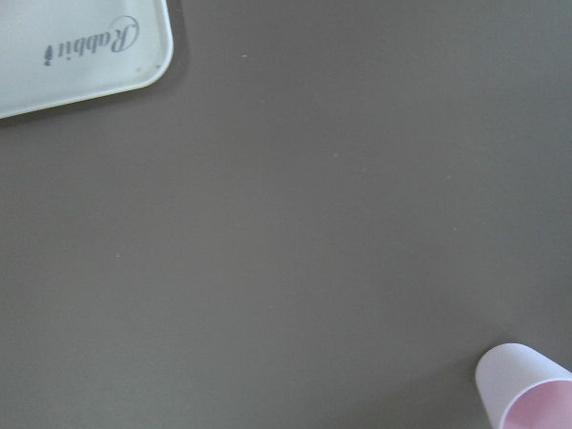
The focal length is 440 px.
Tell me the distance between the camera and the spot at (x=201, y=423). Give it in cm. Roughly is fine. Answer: It's 41 cm away.
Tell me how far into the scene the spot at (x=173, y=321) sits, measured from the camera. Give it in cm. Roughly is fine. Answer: I'd say 40 cm.
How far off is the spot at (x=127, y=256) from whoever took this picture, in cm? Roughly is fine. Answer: Somewhere near 40 cm.
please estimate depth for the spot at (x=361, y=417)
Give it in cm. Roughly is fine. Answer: 40 cm, roughly.
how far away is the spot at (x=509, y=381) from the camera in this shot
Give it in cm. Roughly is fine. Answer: It's 33 cm away.
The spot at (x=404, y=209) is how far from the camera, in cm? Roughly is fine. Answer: Around 37 cm.
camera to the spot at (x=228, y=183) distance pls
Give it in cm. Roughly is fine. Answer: Depth: 38 cm.
